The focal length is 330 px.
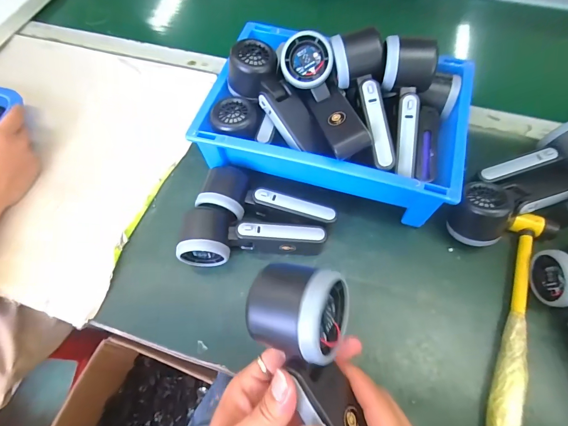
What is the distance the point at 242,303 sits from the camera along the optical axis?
38.1 cm

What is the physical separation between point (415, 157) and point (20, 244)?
1.631ft

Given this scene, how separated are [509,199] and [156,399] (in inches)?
36.29

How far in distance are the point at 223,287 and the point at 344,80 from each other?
27.4cm

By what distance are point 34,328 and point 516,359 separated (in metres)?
0.735

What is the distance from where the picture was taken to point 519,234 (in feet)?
1.290

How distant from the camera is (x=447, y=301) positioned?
37.1 centimetres

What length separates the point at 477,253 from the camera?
0.394 meters

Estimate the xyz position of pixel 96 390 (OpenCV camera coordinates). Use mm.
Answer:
(-438, 413, 776)

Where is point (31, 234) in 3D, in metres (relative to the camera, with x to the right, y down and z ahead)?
(-0.330, 0.029, 0.435)

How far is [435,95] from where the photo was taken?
1.315 ft

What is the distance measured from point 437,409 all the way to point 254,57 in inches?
16.56

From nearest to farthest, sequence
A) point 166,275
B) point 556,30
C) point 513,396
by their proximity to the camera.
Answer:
point 513,396 → point 166,275 → point 556,30

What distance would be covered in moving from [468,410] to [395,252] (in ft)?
0.558

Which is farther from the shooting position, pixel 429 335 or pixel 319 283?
pixel 429 335

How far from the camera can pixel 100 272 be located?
44.5 centimetres

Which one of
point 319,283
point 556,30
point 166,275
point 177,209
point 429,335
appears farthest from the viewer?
point 556,30

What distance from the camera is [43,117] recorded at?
0.496 meters

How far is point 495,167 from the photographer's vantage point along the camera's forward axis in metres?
0.398

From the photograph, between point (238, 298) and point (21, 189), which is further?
point (21, 189)

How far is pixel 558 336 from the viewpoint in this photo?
1.137 feet

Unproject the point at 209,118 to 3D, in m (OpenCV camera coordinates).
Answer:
(-0.090, -0.113, 0.399)

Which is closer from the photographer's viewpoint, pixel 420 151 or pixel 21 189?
pixel 420 151
